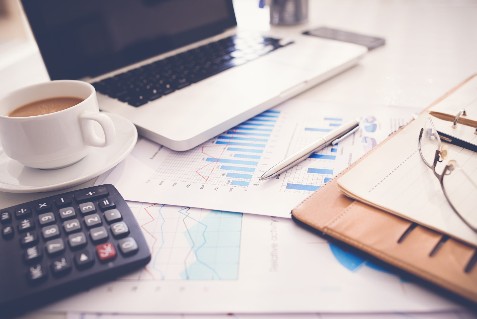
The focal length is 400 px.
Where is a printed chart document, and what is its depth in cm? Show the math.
Location: (248, 271)
Endpoints: (50, 305), (459, 308)
Apparent size = √((459 - 50)² + (308 - 305)²) = 409 px
Real size ≈ 27.8 cm
Depth = focal length · real size / apparent size = 400 · 27.8 / 409 = 27.2 cm
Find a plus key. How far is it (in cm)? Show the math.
Location: (91, 194)
Endpoints: (74, 197), (107, 191)
Apparent size = √((107 - 74)² + (197 - 191)²) = 34 px
Real size ≈ 2.6 cm
Depth = focal length · real size / apparent size = 400 · 2.6 / 34 = 30.6 cm
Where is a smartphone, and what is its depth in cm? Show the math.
Location: (346, 37)
Endpoints: (303, 32), (384, 43)
Apparent size = √((384 - 303)² + (43 - 32)²) = 82 px
Real size ≈ 12.7 cm
Depth = focal length · real size / apparent size = 400 · 12.7 / 82 = 62.0 cm
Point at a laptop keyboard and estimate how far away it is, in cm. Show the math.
Location: (184, 69)
Endpoints: (97, 90), (289, 43)
Apparent size = √((289 - 97)² + (90 - 43)²) = 198 px
Real size ≈ 24.6 cm
Depth = focal length · real size / apparent size = 400 · 24.6 / 198 = 49.7 cm
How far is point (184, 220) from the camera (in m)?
0.319
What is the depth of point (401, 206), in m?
0.286
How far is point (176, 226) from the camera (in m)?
0.314
